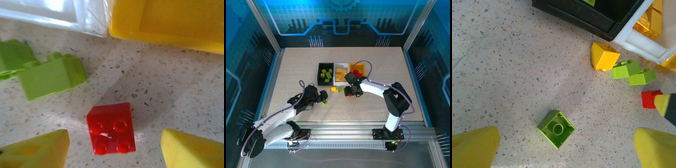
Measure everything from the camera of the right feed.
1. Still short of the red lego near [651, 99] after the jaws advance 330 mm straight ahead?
no
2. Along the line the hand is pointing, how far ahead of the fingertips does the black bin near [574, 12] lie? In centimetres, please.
12 cm
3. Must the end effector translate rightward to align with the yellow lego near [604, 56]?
yes
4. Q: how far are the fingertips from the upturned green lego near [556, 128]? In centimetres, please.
8 cm
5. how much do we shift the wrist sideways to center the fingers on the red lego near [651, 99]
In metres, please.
right by 0.16 m
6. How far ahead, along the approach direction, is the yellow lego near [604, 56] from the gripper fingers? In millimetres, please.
122 mm
